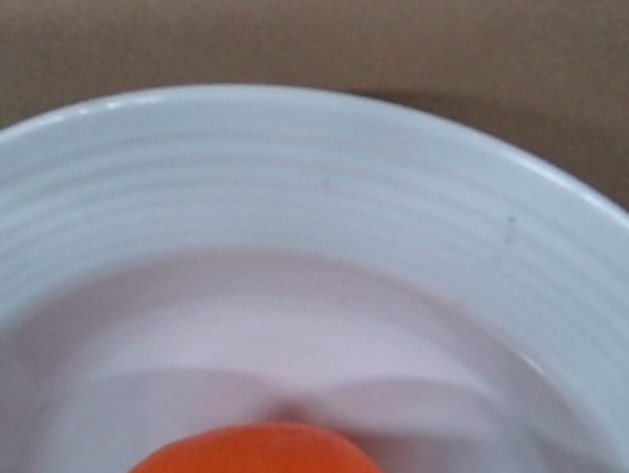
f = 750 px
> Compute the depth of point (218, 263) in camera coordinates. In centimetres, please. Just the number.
14.6
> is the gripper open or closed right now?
can't tell, no clear view of it
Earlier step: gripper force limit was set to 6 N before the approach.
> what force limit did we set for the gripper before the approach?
6 N
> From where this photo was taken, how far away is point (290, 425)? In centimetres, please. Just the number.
14.3
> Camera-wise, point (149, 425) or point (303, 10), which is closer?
point (303, 10)
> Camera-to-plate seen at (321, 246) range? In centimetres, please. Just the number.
13.7
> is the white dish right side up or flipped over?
right side up
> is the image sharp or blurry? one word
blurry
